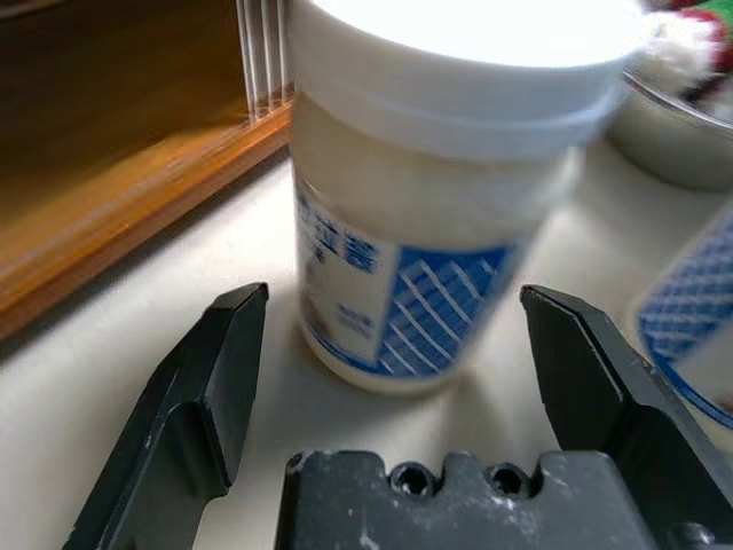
[request] the camera and pixel (596, 421) less than 3.9 centimeters apart? Answer yes or no.
[reply] no
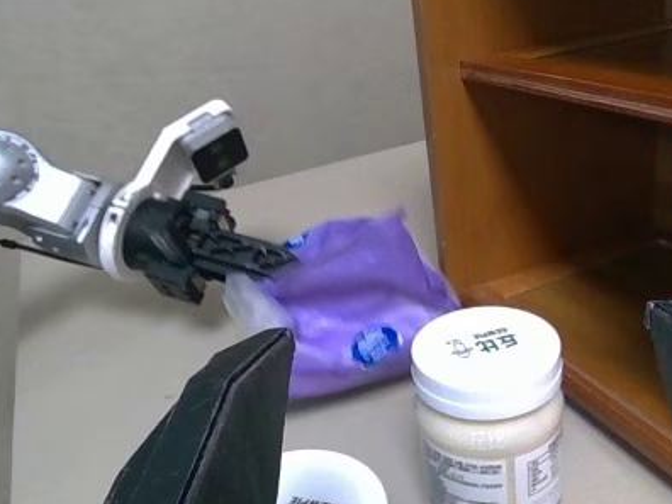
[request] the camera and pixel (436, 99) less than 80 centimeters apart? Answer yes or no.
[reply] yes
